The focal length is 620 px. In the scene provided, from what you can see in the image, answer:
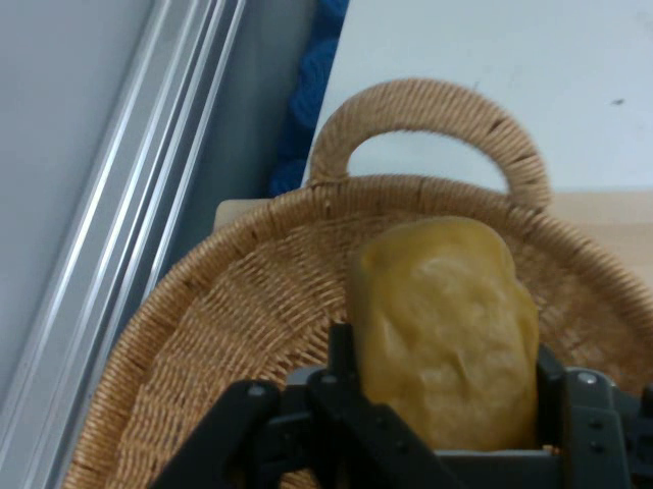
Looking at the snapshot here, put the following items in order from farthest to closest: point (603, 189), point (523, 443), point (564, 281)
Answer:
point (603, 189) → point (564, 281) → point (523, 443)

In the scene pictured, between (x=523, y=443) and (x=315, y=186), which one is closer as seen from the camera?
(x=523, y=443)

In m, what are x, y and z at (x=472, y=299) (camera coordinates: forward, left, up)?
(0.145, -0.034, -0.013)

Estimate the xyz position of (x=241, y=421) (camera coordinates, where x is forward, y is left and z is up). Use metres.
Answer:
(0.118, 0.016, -0.034)

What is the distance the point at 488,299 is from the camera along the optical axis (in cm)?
14.6

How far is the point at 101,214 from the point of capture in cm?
42.2

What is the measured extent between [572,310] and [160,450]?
0.20 meters

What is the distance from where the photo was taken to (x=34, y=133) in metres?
0.41

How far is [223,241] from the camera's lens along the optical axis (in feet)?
1.00

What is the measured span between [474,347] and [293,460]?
4.7 centimetres

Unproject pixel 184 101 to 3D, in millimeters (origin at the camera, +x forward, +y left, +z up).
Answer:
(462, 107, 107)

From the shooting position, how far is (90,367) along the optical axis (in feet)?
1.28

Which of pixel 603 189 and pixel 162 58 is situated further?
pixel 162 58

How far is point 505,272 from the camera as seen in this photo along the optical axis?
15.4cm

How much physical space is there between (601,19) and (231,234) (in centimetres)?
27.1

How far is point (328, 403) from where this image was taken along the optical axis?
4.85 inches

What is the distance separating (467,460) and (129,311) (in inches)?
13.81

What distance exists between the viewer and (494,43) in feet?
1.32

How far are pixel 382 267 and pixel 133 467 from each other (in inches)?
7.87

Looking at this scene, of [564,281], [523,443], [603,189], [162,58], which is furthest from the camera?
[162,58]

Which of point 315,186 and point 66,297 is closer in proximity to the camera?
point 315,186

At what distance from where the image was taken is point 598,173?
0.35m
